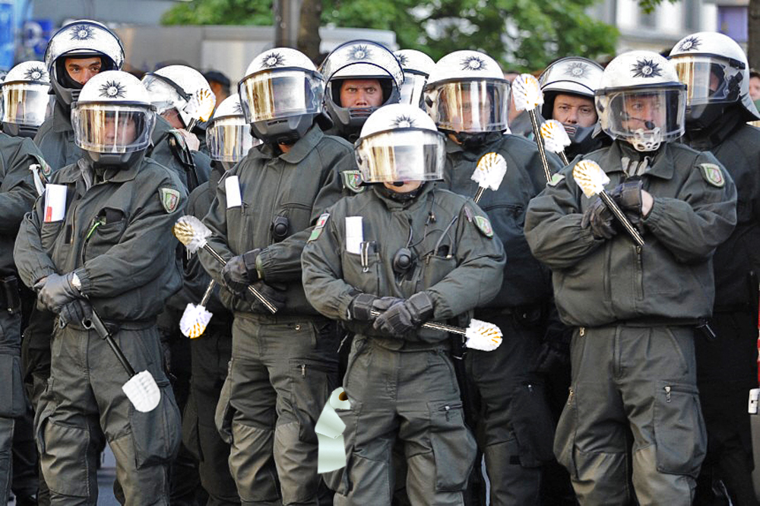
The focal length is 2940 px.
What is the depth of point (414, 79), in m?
16.625
